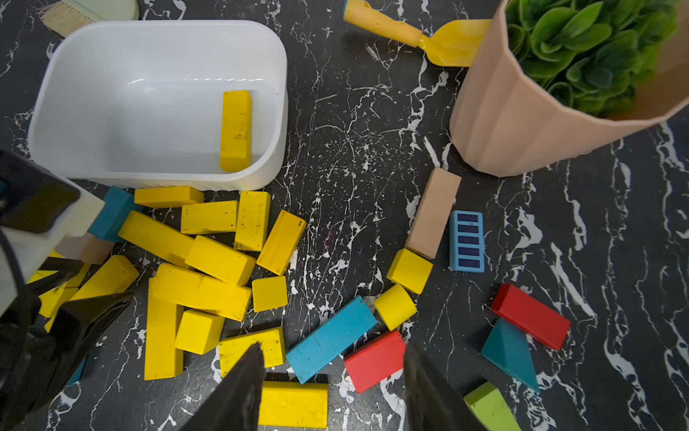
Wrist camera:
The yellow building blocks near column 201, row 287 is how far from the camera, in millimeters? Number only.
239

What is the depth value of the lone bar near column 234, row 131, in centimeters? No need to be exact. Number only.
28

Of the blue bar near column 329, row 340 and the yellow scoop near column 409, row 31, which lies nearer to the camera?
blue bar

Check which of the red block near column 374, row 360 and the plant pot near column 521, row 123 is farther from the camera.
red block

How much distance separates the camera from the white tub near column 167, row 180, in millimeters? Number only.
222

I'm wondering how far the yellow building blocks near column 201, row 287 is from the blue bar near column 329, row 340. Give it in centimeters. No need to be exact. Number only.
14

